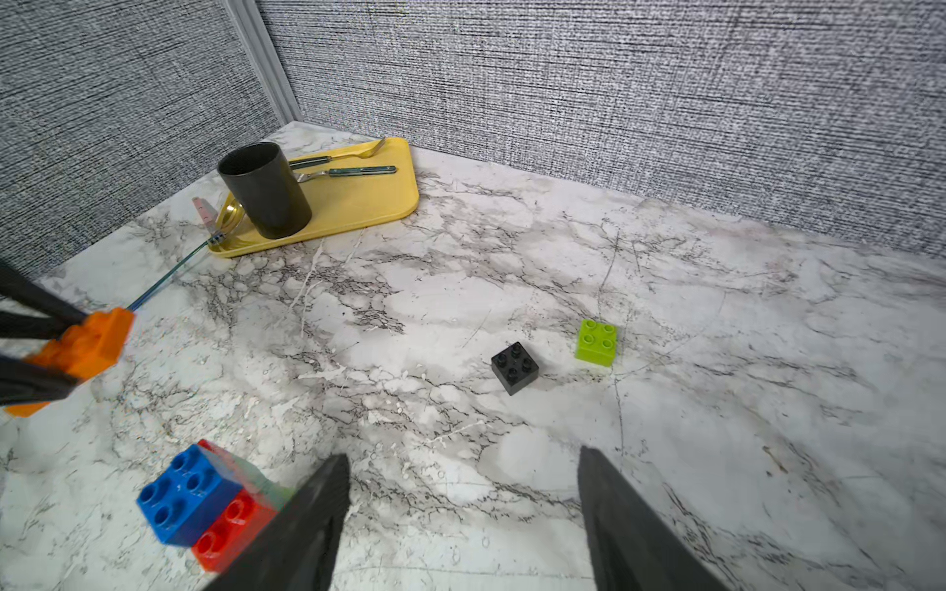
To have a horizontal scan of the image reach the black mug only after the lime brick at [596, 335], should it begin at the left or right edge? right
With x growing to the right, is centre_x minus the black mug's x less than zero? no
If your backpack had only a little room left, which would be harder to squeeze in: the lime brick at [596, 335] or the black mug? the black mug
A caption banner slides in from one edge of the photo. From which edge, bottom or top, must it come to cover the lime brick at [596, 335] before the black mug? bottom
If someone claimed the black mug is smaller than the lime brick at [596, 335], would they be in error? yes
